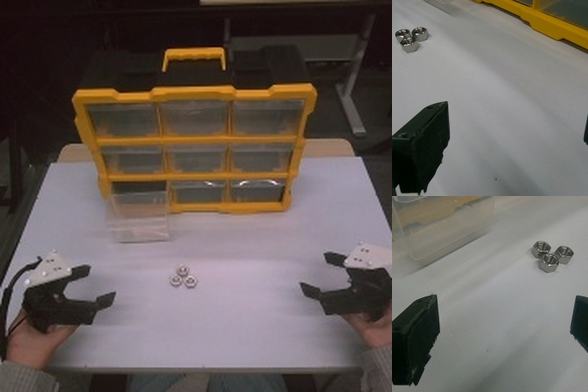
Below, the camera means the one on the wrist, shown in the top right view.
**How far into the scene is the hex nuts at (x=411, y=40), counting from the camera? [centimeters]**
approx. 26.6 cm

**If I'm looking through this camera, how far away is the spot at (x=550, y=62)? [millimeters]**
approx. 230 mm

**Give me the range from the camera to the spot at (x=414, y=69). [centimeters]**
approx. 24.0 cm

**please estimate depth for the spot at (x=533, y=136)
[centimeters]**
approx. 16.4 cm

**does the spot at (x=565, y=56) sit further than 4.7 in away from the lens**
yep

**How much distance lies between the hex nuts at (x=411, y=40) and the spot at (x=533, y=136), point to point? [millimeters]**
approx. 223 mm

